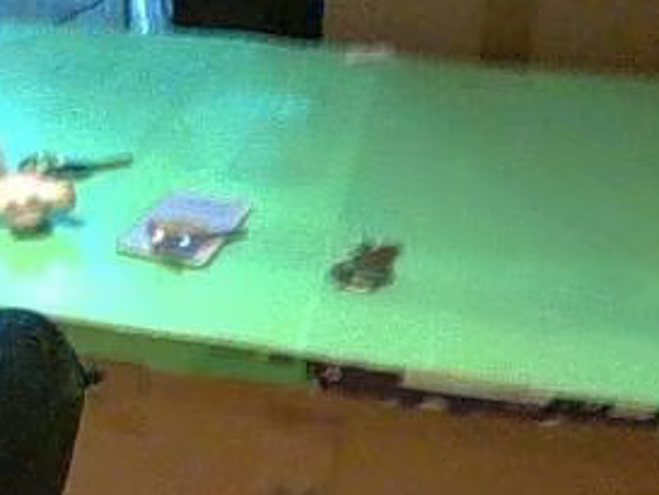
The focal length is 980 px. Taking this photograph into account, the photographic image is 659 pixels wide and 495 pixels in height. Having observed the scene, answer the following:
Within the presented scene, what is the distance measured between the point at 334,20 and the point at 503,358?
1.731 feet

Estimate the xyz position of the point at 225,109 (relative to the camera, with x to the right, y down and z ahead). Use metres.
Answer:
(-0.074, -0.097, 0.706)

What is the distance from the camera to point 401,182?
0.606m

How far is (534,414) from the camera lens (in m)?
0.430

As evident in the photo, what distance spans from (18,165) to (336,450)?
0.842ft

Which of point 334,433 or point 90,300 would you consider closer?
point 90,300

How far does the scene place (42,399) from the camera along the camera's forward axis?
0.087 m

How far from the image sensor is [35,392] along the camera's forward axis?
0.286 ft

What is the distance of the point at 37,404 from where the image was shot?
0.284 feet

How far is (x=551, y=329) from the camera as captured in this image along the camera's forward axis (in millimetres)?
465

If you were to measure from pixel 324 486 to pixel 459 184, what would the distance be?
0.665 ft

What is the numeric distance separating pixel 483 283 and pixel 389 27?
0.445 meters

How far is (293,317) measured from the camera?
459 mm

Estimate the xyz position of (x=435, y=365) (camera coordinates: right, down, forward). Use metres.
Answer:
(0.046, 0.052, 0.431)

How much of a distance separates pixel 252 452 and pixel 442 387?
20.2cm

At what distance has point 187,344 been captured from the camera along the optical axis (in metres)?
0.443

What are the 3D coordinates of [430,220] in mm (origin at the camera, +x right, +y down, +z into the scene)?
(57, -14, 560)

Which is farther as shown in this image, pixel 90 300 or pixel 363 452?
pixel 363 452

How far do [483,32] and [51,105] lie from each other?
389mm

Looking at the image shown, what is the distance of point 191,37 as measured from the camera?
0.865 meters
